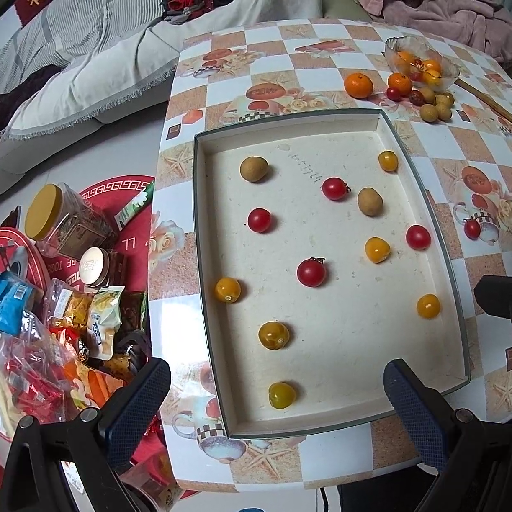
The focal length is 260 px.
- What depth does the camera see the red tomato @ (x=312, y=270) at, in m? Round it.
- 0.20 m
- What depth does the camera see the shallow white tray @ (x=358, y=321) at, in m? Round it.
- 0.21 m
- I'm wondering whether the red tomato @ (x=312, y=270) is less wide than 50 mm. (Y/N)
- Y
